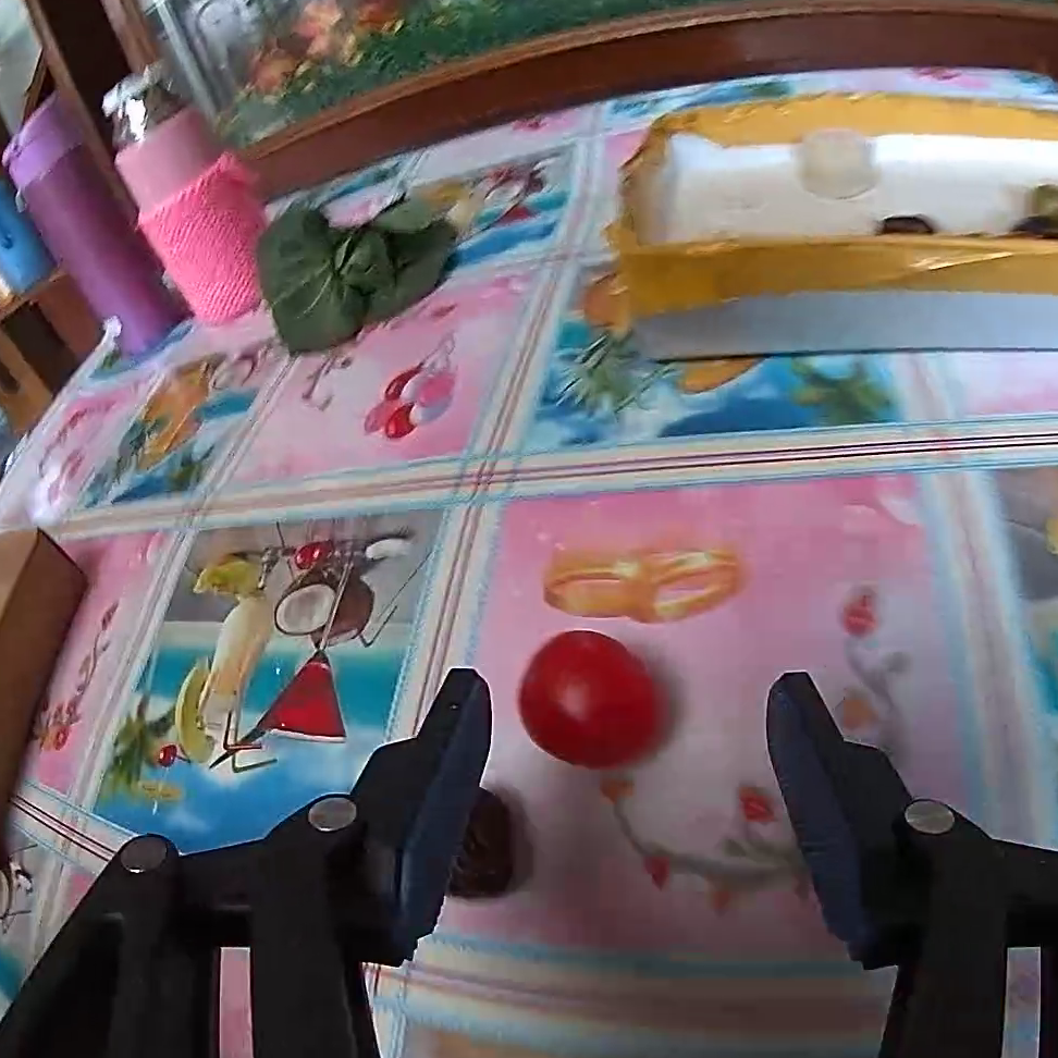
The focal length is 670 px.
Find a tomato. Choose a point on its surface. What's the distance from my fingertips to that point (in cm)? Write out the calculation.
Where the fingertips would meet: pixel (630, 694), depth ≈ 12.9 cm
Tomato: pixel (589, 700), depth ≈ 13.6 cm
Ahead = object depth − fingertip depth = 13.6 − 12.9 = 0.7 cm
Right of the fingertips ≈ -0.8 cm
Down from the fingertips ≈ 0.3 cm
Total distance = √(ahead² + right² + down²) = √(0.7² + (-0.8)² + 0.3²) = 1.1 cm
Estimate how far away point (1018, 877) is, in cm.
6.4
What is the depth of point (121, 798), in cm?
16.4
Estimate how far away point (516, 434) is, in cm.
22.8
